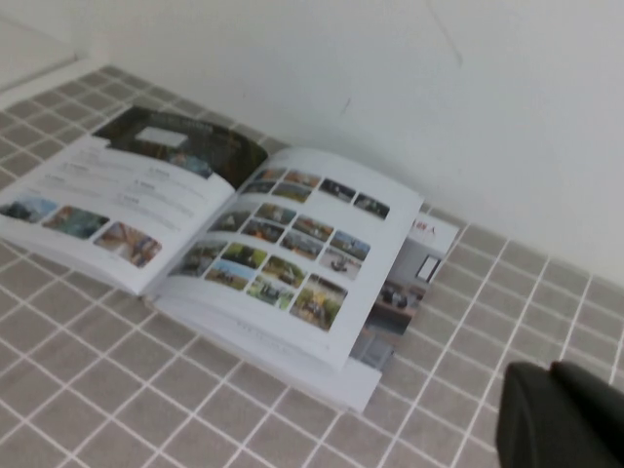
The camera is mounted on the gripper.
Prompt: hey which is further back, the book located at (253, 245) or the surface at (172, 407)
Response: The book located at (253, 245), I'd say.

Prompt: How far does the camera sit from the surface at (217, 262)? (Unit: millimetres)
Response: About 566 millimetres.

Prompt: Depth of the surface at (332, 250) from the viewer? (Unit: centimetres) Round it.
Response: 60 centimetres, roughly.

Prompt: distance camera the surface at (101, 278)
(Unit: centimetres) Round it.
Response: 56 centimetres, roughly.

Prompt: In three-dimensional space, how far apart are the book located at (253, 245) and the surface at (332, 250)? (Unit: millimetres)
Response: Just about 82 millimetres.

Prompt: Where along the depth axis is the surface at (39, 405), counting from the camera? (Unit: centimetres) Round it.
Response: I'd estimate 47 centimetres.

